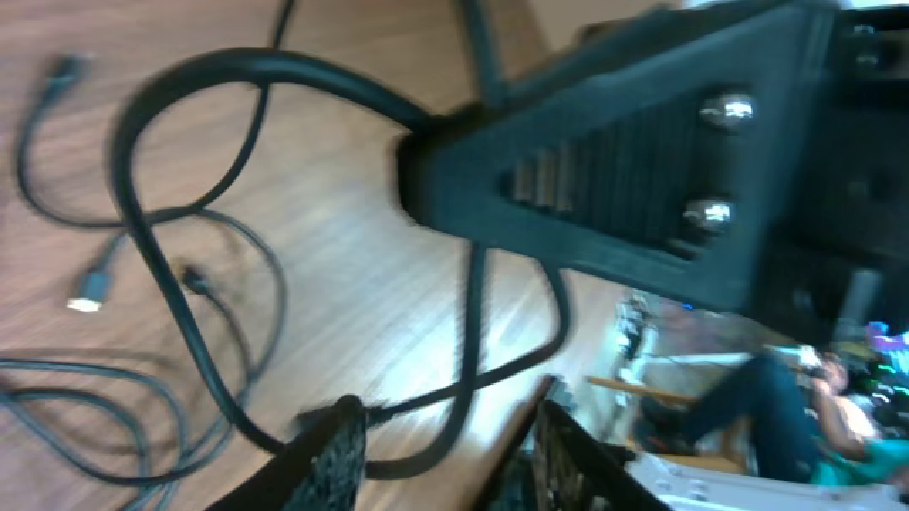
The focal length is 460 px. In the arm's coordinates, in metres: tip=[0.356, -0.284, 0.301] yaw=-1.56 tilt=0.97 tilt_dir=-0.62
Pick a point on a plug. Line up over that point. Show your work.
Plug: pixel (93, 284)
Where the gripper would land: (161, 391)
Gap right in the image ≈ -0.052 m
Gap up in the image ≈ 0.069 m
Image right, in the arm's axes = (cos(yaw), sin(yaw)) = (cos(-1.56), sin(-1.56)) = (0.011, -1.000)
Image up, in the arm's axes = (-sin(yaw), cos(yaw)) = (1.000, 0.011)
Move = gap right × image right + gap up × image up = -0.052 × (0.011, -1.000) + 0.069 × (1.000, 0.011) = (0.068, 0.053) m
New position = tip + move = (0.356, -0.284) + (0.068, 0.053) = (0.424, -0.231) m
Distance to move = √(0.068² + 0.053²) = 0.086 m
Lined up already (within 0.02 m)? 0.086 ≥ 0.02, so no
